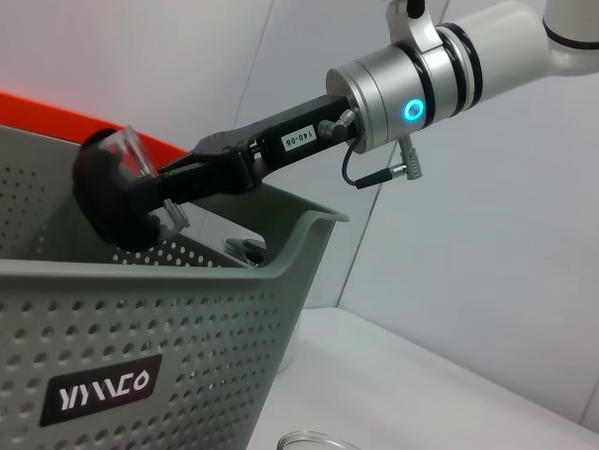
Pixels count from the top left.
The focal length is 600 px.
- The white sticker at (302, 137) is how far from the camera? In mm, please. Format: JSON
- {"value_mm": 395}
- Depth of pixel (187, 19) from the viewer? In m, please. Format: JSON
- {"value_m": 0.559}
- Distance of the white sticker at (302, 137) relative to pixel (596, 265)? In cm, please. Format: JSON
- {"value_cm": 60.4}
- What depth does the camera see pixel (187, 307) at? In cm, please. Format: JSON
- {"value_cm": 28.1}
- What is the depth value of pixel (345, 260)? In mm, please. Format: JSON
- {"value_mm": 972}
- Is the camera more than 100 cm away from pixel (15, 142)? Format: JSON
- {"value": false}
